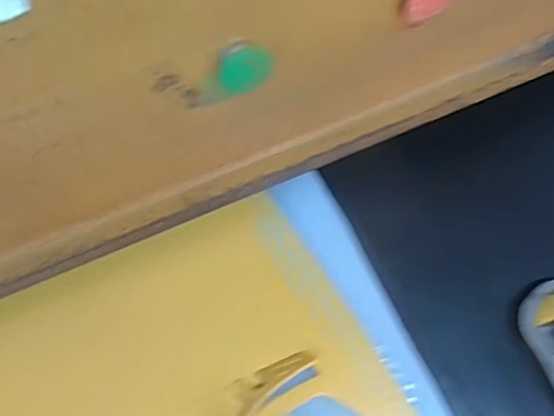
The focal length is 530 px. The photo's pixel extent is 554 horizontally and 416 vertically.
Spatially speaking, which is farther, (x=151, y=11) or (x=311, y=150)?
(x=311, y=150)

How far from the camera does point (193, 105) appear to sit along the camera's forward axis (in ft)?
1.295

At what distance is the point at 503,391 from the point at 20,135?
0.448 metres

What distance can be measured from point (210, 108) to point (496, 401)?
357mm

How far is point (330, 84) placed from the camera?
456 mm

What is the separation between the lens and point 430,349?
506mm

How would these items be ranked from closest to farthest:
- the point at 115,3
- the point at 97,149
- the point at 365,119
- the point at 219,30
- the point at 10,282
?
the point at 115,3 < the point at 219,30 < the point at 97,149 < the point at 10,282 < the point at 365,119

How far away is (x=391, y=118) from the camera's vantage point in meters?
0.503

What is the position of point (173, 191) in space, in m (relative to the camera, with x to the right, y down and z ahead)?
(-0.092, -0.015, 0.468)

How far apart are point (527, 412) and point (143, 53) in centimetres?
43.2

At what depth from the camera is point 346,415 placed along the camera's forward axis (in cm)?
42.8

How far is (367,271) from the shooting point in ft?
1.616

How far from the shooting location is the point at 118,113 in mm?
375

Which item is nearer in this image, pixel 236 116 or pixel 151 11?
pixel 151 11

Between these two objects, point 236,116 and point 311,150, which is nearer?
point 236,116

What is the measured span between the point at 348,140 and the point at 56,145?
0.258 metres

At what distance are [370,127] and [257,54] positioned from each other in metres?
0.166

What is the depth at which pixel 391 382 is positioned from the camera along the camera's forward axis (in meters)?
0.441

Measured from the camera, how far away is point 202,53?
35.4 cm

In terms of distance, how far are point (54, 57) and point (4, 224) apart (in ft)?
0.533

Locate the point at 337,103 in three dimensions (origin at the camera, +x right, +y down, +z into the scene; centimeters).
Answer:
(5.4, -9.4, 47.3)

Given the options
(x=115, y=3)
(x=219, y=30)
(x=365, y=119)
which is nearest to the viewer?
(x=115, y=3)

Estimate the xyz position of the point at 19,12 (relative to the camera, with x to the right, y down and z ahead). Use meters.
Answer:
(-0.134, -0.102, 0.274)
